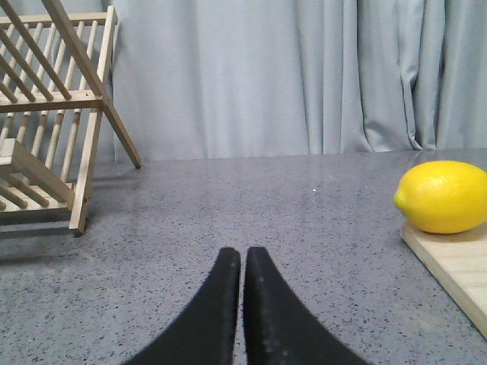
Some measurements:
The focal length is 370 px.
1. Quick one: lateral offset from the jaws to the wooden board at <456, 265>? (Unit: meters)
Right: 0.167 meters.
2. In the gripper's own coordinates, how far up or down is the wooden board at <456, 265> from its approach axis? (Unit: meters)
Down: 0.102 meters.
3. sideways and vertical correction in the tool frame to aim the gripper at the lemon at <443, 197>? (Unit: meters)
Right: 0.168 meters, then down: 0.061 meters.
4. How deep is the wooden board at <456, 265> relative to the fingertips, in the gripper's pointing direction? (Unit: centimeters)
14.8 centimeters.
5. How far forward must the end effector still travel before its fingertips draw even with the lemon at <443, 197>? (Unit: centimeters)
18.5 centimeters.
